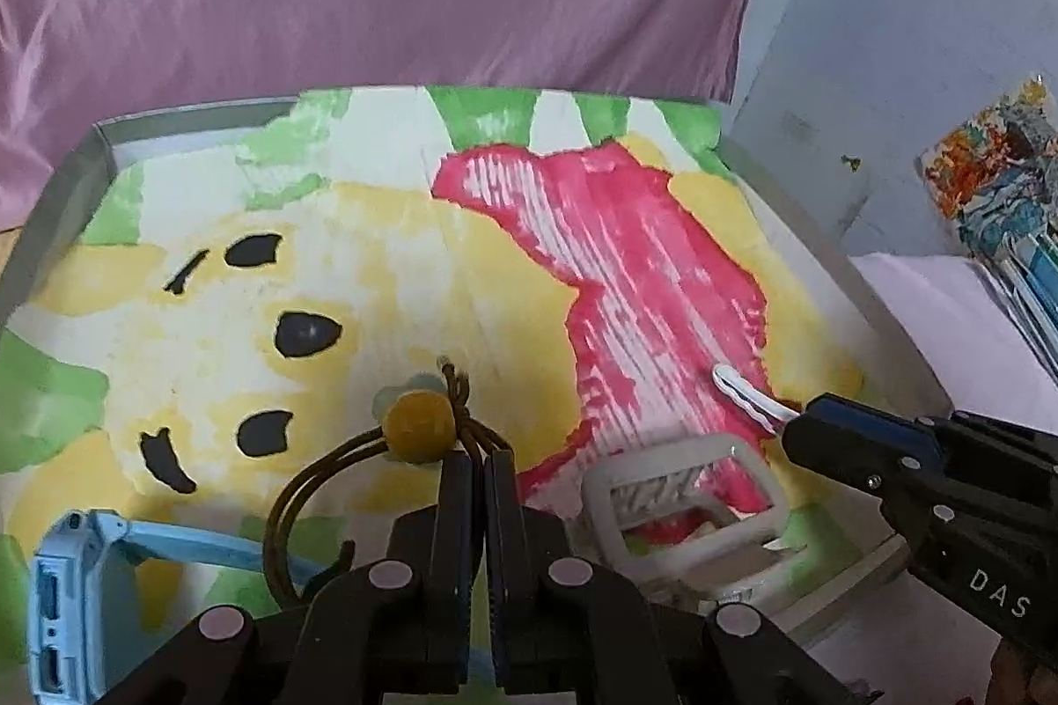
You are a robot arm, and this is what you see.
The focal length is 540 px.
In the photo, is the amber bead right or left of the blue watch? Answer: Right.
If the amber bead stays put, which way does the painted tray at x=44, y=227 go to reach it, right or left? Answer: Right.
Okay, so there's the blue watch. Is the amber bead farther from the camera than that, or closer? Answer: Farther.
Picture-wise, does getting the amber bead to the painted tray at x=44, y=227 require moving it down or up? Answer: Up.
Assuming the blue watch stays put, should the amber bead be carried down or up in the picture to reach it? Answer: Down.
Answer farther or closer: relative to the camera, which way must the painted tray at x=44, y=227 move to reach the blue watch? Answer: Closer.
